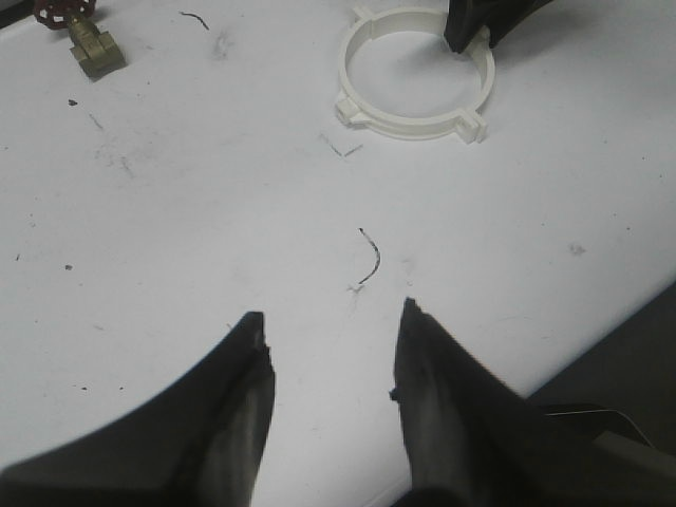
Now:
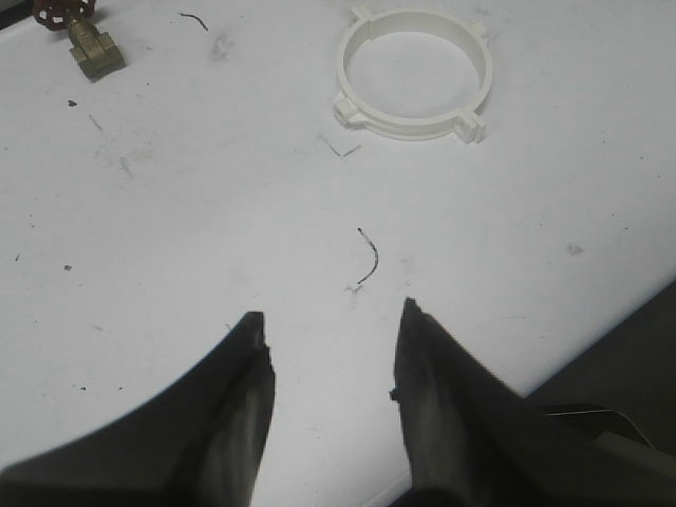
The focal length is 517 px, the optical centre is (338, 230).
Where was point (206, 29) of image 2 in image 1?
[207, 28]
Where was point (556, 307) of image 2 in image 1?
[557, 308]
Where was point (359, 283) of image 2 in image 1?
[361, 283]
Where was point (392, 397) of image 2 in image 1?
[392, 397]
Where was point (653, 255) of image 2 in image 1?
[654, 255]
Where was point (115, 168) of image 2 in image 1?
[116, 167]
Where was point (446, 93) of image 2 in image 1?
[447, 93]
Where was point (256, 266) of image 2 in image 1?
[257, 266]
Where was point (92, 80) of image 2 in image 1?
[93, 80]
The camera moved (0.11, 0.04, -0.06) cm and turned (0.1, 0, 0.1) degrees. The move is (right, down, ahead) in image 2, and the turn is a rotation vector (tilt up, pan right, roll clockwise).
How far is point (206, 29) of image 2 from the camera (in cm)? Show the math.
In image 1: (207, 28)
Lens distortion: small
With the camera's turn undone = (207, 28) rotated by (-0.1, 0, -0.1) degrees = (207, 29)
Parallax in x = 207 − 206 = 1 px, too small to triangulate
Depth ≈ 45.2 cm
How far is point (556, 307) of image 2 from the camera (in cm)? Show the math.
In image 1: (557, 308)
Lens distortion: small
With the camera's turn undone = (557, 308) rotated by (-0.1, 0, -0.1) degrees = (557, 309)
Parallax in y = 309 − 307 = 2 px, too small to triangulate
Depth ≈ 34.2 cm
